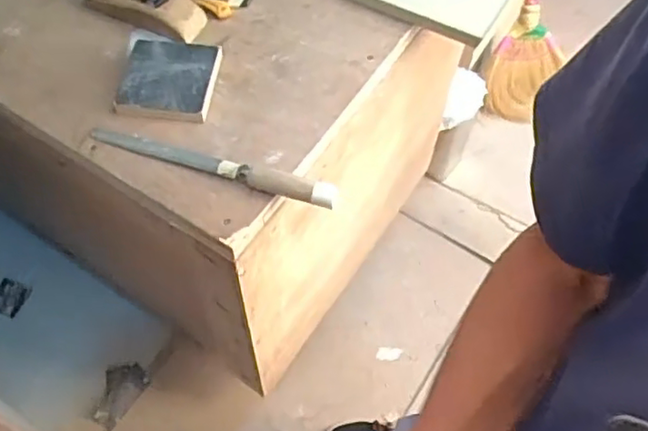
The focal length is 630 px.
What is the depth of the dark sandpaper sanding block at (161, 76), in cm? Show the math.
Edges: (122, 77), (214, 86)
Actual size across the view ≈ 12.0 cm
Size in the image = √((214 − 122)² + (86 − 77)²) = 92 px
Distance = focal length × actual size ÷ size in the image = 630 × 12.0 ÷ 92 = 82.2 cm
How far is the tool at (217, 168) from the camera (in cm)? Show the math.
Edges: (91, 131), (336, 199)
Actual size across the view ≈ 30.6 cm
Size in the image = √((336 − 91)² + (199 − 131)²) = 254 px
Distance = focal length × actual size ÷ size in the image = 630 × 30.6 ÷ 254 = 75.9 cm
